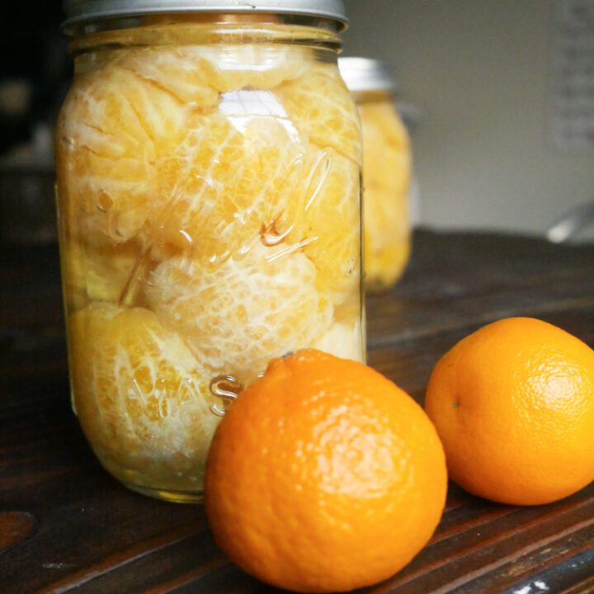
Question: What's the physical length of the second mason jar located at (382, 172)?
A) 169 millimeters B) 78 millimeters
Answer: A

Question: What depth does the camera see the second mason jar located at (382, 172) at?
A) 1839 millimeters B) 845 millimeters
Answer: B

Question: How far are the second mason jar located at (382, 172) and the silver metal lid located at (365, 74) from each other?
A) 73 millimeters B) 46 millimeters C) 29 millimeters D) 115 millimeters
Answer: A

